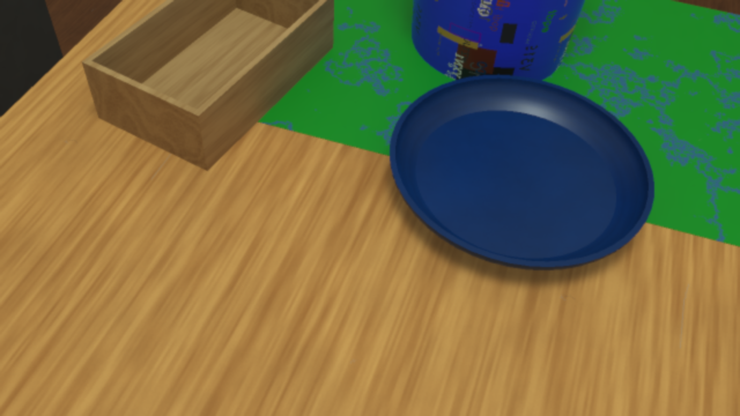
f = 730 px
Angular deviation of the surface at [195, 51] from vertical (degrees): 90
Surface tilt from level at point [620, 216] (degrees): 34
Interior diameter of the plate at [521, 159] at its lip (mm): 153
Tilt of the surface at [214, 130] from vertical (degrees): 0
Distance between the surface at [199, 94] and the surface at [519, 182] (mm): 219
